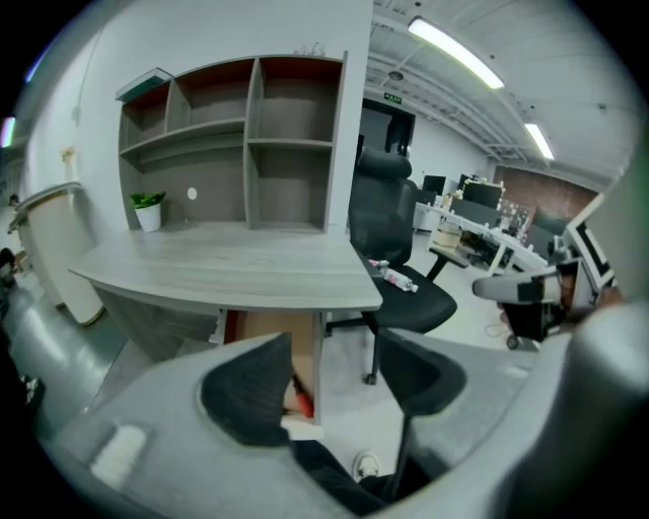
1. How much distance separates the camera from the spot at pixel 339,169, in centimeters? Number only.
53
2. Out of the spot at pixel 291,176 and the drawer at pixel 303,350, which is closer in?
drawer at pixel 303,350
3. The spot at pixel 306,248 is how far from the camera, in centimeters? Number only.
39
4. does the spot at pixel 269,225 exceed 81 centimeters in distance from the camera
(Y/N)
N
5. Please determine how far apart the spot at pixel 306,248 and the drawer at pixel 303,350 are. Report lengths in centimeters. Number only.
24
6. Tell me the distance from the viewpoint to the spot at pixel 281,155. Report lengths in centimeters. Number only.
47
